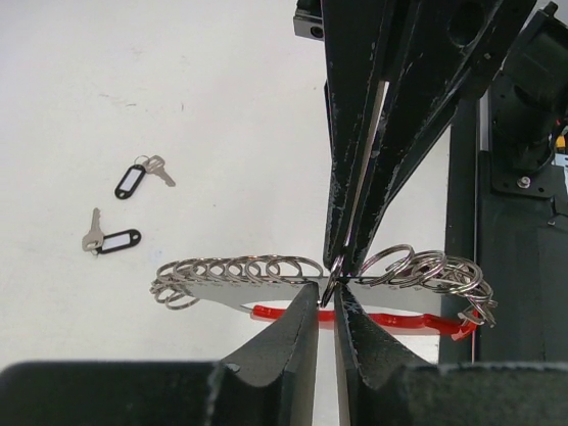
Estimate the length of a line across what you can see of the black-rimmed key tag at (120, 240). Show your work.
Real size ≈ 4.2 cm
Edges: (101, 246), (140, 235)
Size in the image = √((140 - 101)² + (246 - 235)²) = 41 px
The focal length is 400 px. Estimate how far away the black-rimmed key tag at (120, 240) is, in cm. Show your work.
Distance = focal length · real size / size in the image = 400 · 4.2 / 41 = 41.0 cm
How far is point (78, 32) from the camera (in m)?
0.581
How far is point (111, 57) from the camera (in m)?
0.557
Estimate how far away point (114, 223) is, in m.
0.440
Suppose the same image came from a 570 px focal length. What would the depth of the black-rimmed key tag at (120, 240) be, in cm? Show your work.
Distance = focal length · real size / size in the image = 570 · 4.2 / 41 = 58.4 cm
